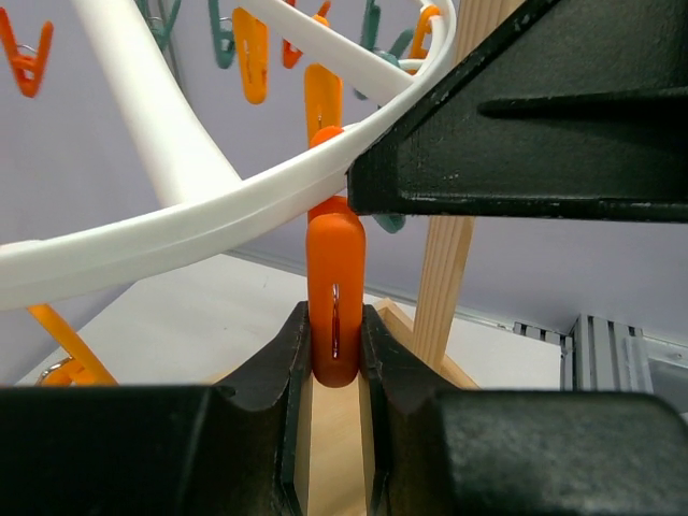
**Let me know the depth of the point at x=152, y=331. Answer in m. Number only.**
0.650

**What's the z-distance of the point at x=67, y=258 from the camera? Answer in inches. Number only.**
3.5

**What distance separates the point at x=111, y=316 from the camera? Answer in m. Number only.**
0.674

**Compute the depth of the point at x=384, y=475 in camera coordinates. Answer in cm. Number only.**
7.1

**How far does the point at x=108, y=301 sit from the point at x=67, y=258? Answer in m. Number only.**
0.704

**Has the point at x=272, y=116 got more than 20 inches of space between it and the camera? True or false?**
True.

